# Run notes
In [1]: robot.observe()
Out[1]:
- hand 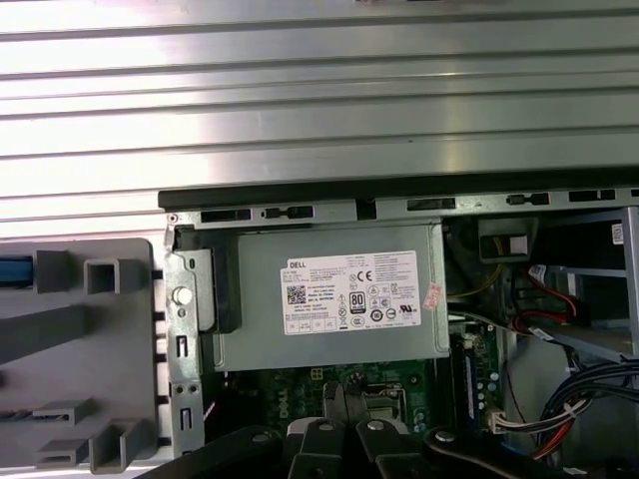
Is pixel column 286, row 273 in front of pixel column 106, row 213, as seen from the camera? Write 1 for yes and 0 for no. 1
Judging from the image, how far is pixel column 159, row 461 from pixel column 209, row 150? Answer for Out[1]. I'd say 30 centimetres.
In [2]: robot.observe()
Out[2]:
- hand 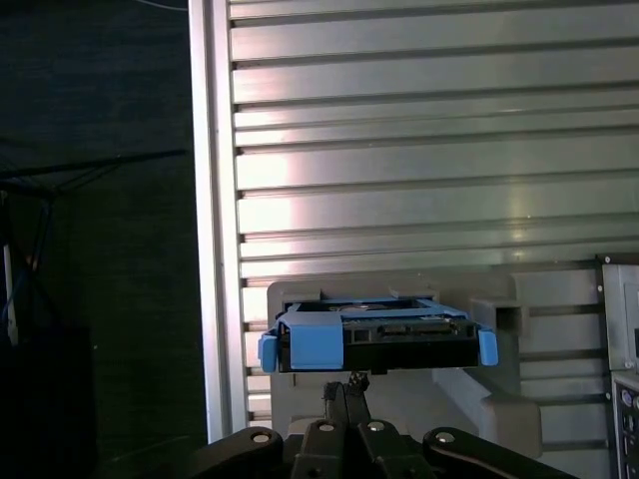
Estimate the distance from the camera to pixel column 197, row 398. Its depth is about 113 centimetres.
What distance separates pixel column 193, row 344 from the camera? Looks like 114 centimetres.
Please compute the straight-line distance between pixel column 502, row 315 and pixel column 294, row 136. ~24 centimetres
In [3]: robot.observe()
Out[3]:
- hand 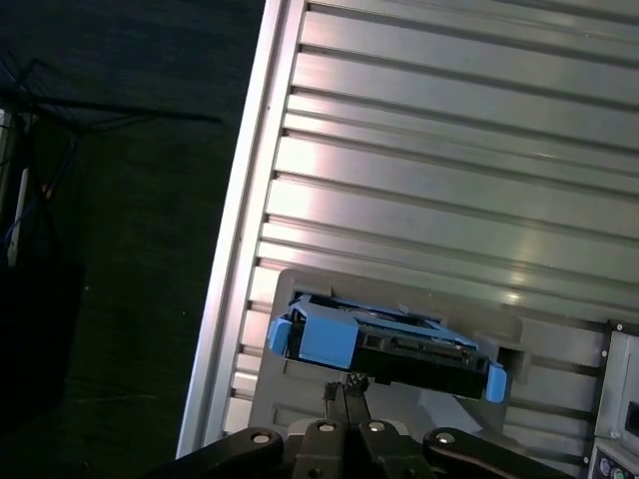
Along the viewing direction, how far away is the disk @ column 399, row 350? Roughly 20 centimetres.
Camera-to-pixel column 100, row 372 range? Its depth is about 114 centimetres.
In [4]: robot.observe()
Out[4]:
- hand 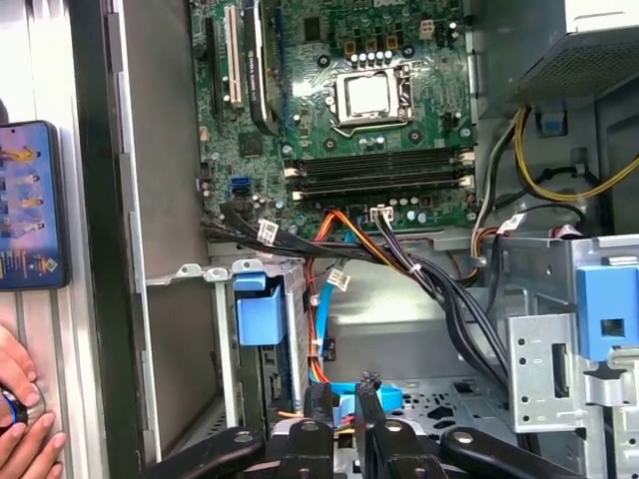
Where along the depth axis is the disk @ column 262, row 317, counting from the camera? Approximately 22 centimetres.
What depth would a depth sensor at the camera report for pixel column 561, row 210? 34 centimetres.
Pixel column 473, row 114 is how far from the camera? I'd estimate 35 centimetres.
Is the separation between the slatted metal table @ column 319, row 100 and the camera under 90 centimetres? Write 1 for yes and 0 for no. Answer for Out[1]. 1
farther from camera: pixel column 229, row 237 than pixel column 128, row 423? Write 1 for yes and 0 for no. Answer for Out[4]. 1
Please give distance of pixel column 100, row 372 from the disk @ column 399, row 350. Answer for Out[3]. Best guess: 120 centimetres.
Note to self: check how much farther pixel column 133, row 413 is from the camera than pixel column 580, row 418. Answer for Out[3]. About 79 centimetres.
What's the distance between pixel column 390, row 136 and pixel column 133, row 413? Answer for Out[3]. Somewhere around 115 centimetres.
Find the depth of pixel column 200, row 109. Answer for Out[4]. Looks like 36 centimetres.
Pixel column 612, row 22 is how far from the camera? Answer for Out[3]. I'd say 35 centimetres.
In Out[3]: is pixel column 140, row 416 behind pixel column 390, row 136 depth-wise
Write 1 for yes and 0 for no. 1
